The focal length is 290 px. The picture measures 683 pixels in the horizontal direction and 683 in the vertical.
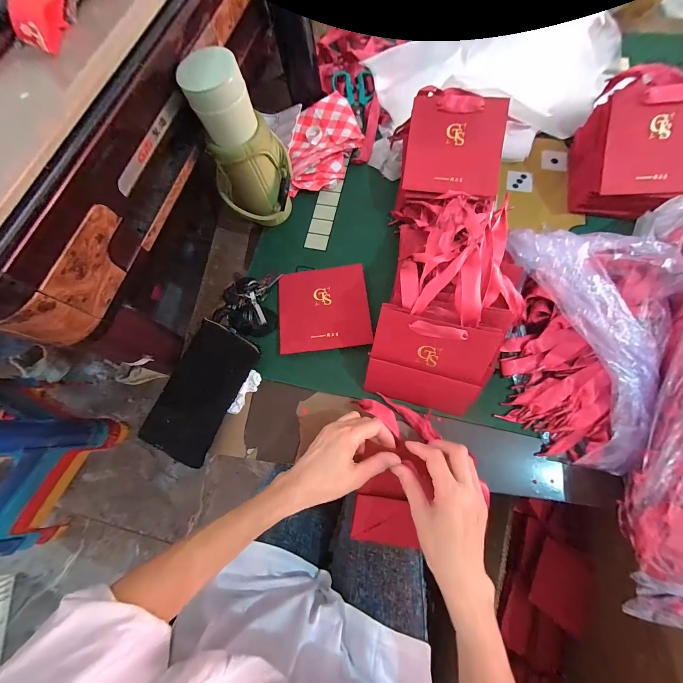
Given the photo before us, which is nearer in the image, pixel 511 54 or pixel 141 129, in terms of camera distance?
pixel 141 129

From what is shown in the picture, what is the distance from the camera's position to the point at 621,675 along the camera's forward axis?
19.95 inches

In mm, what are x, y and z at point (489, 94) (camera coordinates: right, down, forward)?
(218, -364, 425)

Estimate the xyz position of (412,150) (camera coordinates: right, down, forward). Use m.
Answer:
(0.110, -0.295, 0.446)

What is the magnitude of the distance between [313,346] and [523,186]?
0.47m

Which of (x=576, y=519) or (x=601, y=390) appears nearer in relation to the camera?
(x=601, y=390)

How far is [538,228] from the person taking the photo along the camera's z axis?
0.48m

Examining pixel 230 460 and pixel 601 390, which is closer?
pixel 601 390

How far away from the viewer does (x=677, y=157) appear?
16.38 inches

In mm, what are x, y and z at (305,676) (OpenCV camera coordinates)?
(-40, 371, 321)

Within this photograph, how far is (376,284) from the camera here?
0.46 meters

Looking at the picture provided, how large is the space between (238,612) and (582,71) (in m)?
0.93

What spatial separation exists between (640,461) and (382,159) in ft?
1.91

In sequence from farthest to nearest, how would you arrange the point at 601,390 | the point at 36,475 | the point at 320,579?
1. the point at 36,475
2. the point at 320,579
3. the point at 601,390

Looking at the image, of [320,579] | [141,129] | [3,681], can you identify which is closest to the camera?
[3,681]

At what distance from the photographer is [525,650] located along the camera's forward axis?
0.61m

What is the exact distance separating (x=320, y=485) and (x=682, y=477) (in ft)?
1.20

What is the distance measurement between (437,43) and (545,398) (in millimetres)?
699

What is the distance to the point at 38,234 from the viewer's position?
0.24 meters

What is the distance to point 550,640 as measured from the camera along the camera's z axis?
1.993ft

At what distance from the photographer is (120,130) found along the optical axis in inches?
11.07

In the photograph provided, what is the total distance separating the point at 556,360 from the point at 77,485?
3.979ft

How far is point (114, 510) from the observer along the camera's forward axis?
0.85 m
